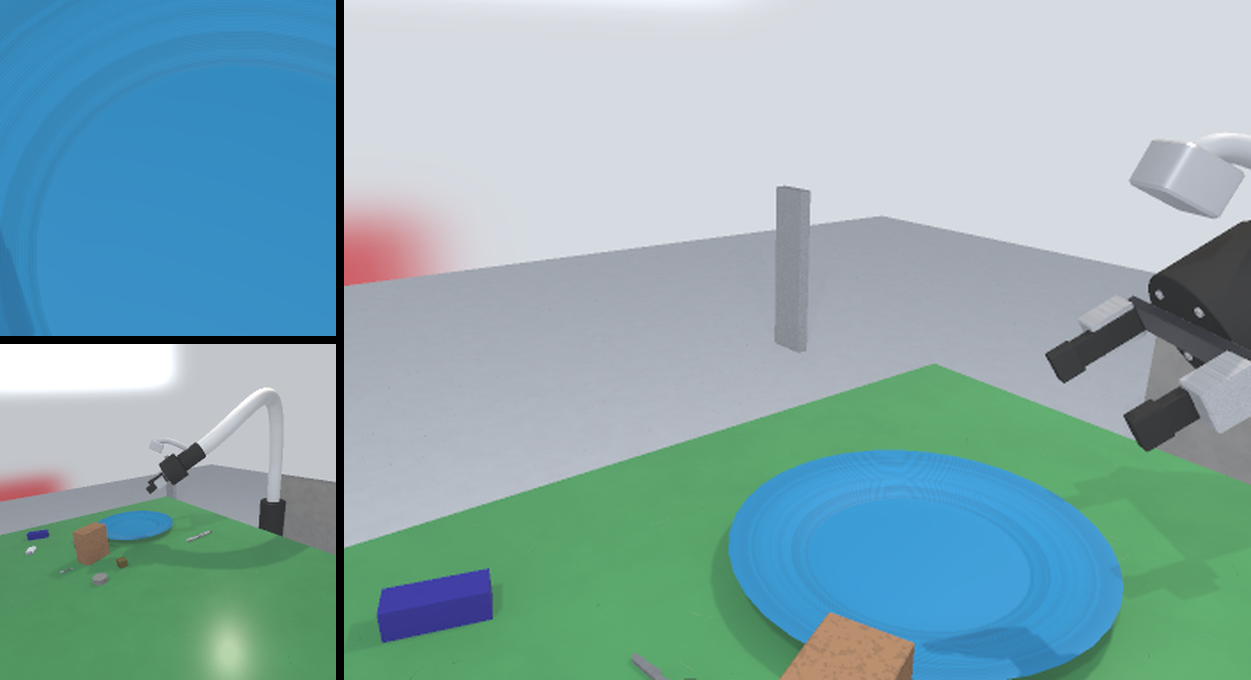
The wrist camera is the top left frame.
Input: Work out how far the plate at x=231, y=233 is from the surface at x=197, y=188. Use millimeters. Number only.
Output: 19
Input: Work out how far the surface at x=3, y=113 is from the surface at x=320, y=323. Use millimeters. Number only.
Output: 120
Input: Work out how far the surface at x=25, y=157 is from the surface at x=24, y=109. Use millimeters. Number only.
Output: 17
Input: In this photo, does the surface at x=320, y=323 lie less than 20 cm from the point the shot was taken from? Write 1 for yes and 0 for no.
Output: 0
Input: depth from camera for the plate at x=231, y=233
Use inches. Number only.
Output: 10.5
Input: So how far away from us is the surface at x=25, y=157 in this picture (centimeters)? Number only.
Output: 26.3
